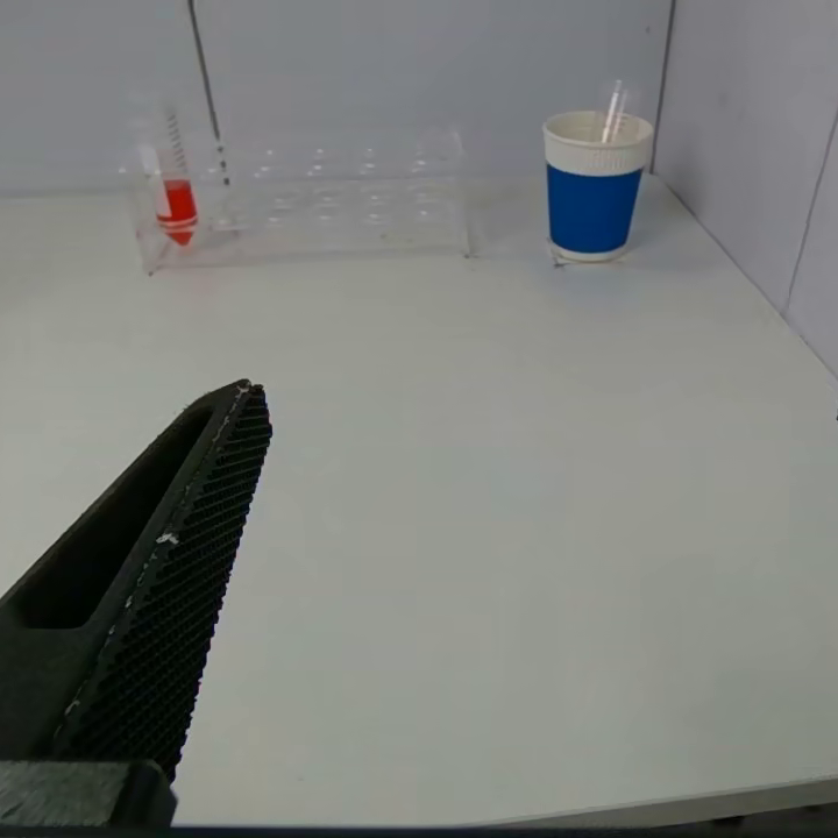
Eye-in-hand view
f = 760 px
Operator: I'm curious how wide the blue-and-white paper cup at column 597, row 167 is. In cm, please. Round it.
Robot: About 6 cm
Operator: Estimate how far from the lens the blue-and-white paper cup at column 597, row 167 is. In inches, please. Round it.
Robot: About 20 in
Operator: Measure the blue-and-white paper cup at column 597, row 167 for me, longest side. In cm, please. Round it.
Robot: About 11 cm
